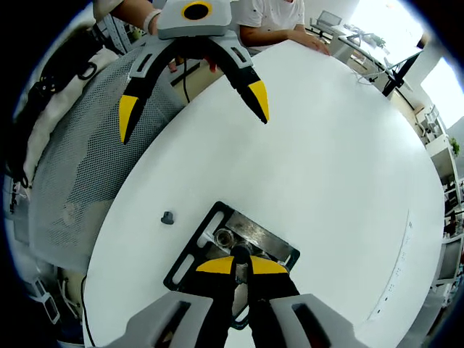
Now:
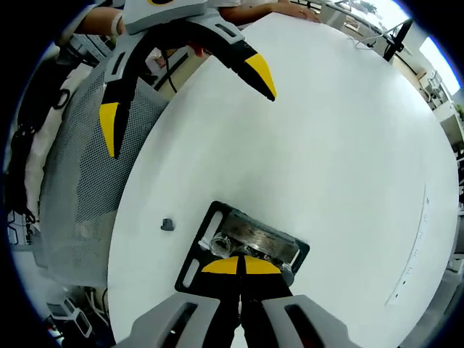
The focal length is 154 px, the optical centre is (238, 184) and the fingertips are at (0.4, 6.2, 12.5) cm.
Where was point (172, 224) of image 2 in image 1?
[172, 218]
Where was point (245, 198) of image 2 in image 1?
[245, 202]
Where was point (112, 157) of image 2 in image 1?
[121, 142]
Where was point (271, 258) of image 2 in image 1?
[268, 255]
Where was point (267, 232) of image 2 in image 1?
[267, 231]
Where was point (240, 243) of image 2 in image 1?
[241, 238]
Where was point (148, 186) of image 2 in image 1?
[152, 180]
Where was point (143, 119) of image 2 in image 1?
[155, 118]
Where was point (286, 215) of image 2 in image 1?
[280, 222]
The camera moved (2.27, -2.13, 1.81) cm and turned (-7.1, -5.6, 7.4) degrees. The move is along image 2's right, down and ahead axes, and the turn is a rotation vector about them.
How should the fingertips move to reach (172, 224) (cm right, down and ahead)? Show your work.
In image 1: (172, 218)
Lens distortion: small
Corrected for the turn = (172, 218) rotated by (7.1, 5.6, -7.4) degrees = (194, 204)
Disparity in x = 194 − 172 = 22 px
Pixels from centre = 194 − 238 = -44 px
Depth = (focal length × move right − pixels from centre × move ahead) / disparity = (154 × 2.27 − (-44) × 1.81) / 22 = (349.58 − (-79.64)) / 22 = 429.22 / 22 = 19.5 cm
Right of the camera ≈ -9.1 cm
Down from the camera ≈ 5.6 cm
Offset = (right, down, depth) − fingertips = (-9.1, 5.6, 19.5) − (0.4, 6.2, 12.5) = (-9.5, -0.6, 7.0) cm
Between the fingers? no
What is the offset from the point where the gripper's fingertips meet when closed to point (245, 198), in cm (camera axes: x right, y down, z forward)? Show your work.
In image 1: (245, 202)
Lens distortion: small
Corrected for the turn = (245, 202) rotated by (7.1, 5.6, -7.4) degrees = (261, 181)
Disparity in y = 181 − 198 = -17 px
Pixels from centre = 181 − 184 = -3 px
Depth = (focal length × move down − pixels from centre × move ahead) / disparity = (154 × (-2.13) − (-3) × 1.81) / (-17) = (-328.02 − (-5.43)) / (-17) = -322.59 / (-17) = 19.0 cm
Right of the camera = (x − centre x) × depth / focal length = (245 − 238) × 19.0 / 154 = 0.9 cm
Down from the camera = (y − centre y) × depth / focal length = (198 − 184) × 19.0 / 154 = 1.7 cm
Offset = (right, down, depth) − fingertips = (0.9, 1.7, 19.0) − (0.4, 6.2, 12.5) = (0.5, -4.5, 6.5) cm
Between the fingers? no
